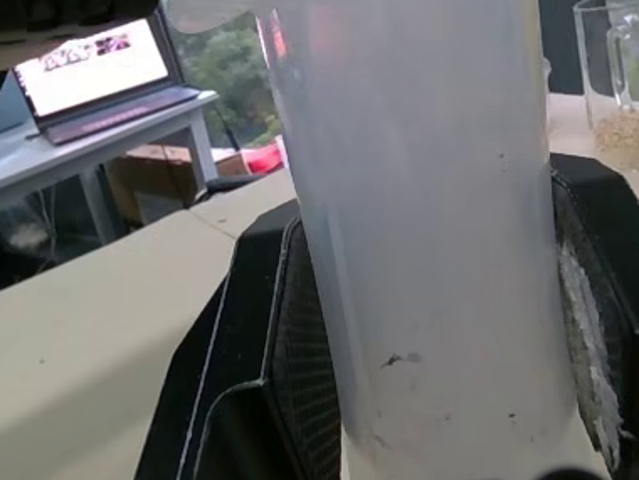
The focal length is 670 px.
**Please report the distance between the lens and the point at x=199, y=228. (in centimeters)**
The z-distance from the camera to the point at x=199, y=228 is 56.9 centimeters.

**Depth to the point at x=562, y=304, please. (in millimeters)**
The point at x=562, y=304 appears at a camera distance of 81 millimeters.

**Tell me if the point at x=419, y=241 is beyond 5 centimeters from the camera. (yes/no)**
Yes

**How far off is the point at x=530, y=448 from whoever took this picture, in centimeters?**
From where the picture was taken, the point at x=530, y=448 is about 8.4 centimeters away.

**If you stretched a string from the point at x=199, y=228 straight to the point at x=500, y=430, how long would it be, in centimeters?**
The direct distance between the point at x=199, y=228 and the point at x=500, y=430 works out to 50.2 centimeters.

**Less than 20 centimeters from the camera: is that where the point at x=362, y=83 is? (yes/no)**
Yes

